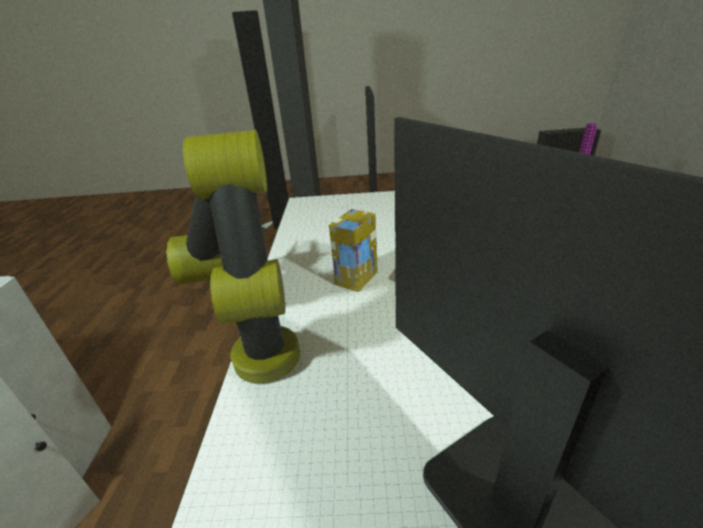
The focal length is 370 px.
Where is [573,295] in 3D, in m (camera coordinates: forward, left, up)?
(0.310, -0.185, -0.026)

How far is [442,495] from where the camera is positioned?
1.577ft

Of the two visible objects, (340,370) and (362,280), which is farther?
(362,280)

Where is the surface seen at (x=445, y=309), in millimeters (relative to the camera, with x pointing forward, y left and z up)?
(469, -119, -57)

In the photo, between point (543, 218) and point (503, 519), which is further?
point (503, 519)

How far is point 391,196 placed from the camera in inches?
54.87

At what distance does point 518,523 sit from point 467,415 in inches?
6.46

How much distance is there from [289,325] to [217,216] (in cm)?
31.4

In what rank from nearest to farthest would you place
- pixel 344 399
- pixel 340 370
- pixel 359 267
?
pixel 344 399, pixel 340 370, pixel 359 267

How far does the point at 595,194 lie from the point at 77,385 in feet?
5.748

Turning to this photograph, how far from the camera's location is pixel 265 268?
0.607 m

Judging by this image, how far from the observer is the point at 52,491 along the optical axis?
3.841ft

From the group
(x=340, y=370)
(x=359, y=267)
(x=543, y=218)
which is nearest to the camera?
(x=543, y=218)

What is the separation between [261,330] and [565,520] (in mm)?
495

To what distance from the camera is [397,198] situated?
48.2 centimetres

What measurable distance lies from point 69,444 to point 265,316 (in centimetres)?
128.4

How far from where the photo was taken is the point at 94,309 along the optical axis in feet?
7.681

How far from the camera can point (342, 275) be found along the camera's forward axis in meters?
0.890

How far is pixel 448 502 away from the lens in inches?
18.66

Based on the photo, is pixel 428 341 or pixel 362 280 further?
pixel 362 280

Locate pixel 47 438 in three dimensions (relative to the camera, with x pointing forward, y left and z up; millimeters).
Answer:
(1129, 923, -529)

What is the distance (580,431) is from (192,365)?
1.863 meters

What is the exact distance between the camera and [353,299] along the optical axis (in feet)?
2.844
